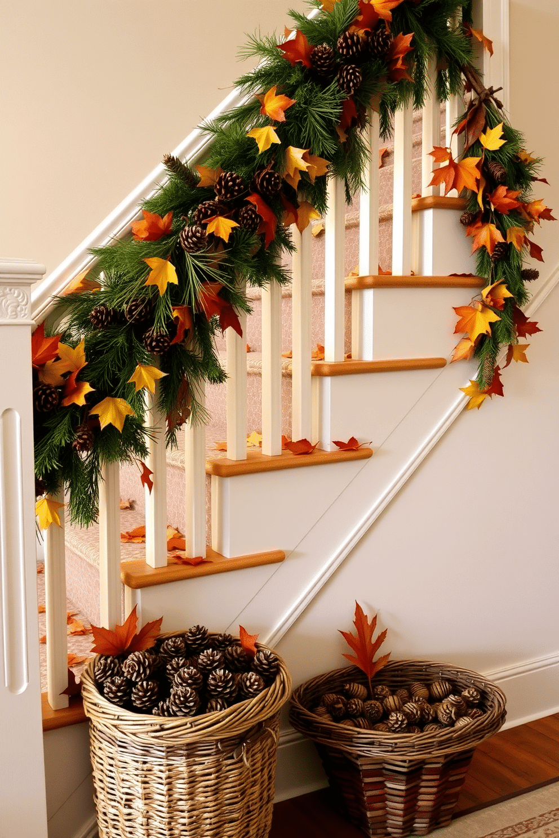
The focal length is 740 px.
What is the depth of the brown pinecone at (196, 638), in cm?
144.1
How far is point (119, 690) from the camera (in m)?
1.28
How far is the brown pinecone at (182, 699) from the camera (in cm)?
124.0
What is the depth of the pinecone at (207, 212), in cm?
139.6
